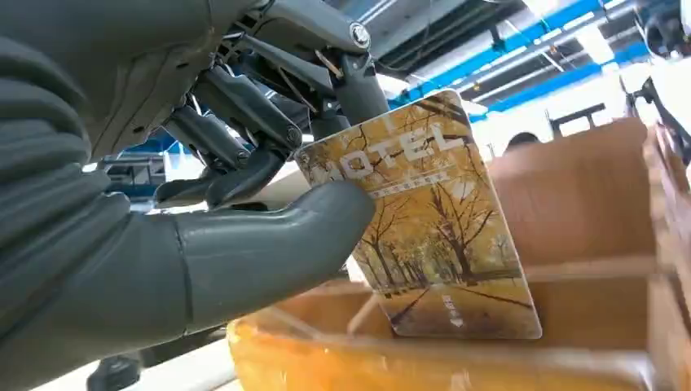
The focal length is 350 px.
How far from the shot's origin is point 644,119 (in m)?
0.166

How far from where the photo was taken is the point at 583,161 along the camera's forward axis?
18.0 cm

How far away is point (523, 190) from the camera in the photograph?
7.78 inches

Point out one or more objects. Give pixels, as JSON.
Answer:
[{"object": "hotel card", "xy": [432, 221]}]

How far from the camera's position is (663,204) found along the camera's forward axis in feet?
0.350

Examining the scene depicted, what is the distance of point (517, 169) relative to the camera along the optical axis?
0.655 feet

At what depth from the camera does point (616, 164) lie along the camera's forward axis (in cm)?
17.1
